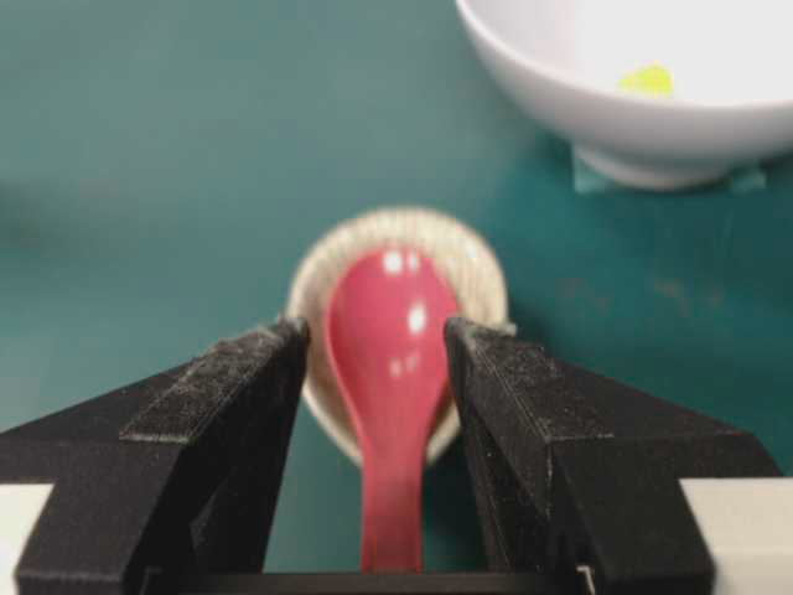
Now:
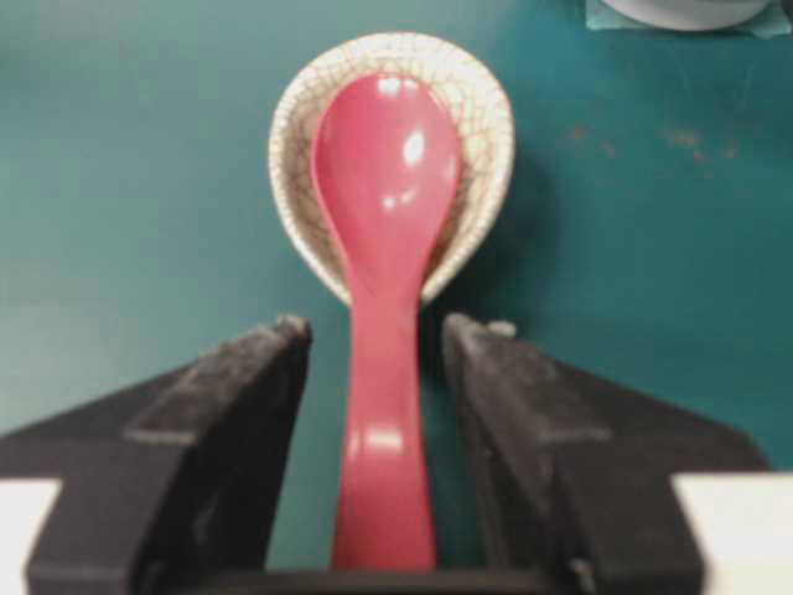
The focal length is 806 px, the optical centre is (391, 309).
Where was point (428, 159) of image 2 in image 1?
[430, 326]
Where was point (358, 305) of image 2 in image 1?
[368, 463]
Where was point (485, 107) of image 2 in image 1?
[480, 276]
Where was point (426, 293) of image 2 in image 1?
[431, 450]
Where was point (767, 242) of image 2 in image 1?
[752, 385]
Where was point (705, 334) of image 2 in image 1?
hidden
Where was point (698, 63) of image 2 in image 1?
[679, 218]
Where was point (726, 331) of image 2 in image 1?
hidden
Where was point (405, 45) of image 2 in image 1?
[407, 224]
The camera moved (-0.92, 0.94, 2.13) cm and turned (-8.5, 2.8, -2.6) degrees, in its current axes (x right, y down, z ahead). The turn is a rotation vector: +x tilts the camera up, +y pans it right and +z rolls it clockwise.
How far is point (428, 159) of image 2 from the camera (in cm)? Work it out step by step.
Match in image 1: (430, 326)
Lens distortion: small
With the camera's turn undone = (430, 326) rotated by (8.5, -2.8, 2.6) degrees = (393, 207)
Shift in y = 207 - 159 = 48 px
Pixels from centre = 207 - 309 = -102 px
Depth = (focal length * move down - pixels from centre * move ahead) / shift = (806 * 0.94 - (-102) * 2.13) / 48 = (757.64 - (-217.26)) / 48 = 974.9 / 48 = 20.3 cm
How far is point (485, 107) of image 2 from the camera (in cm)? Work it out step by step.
Match in image 1: (480, 276)
Lens distortion: small
With the camera's turn undone = (480, 276) rotated by (8.5, -2.8, 2.6) degrees = (446, 158)
Shift in y = 158 - 107 = 51 px
Pixels from centre = 158 - 309 = -151 px
Depth = (focal length * move down - pixels from centre * move ahead) / shift = (806 * 0.94 - (-151) * 2.13) / 51 = (757.64 - (-321.63)) / 51 = 1079.27 / 51 = 21.2 cm
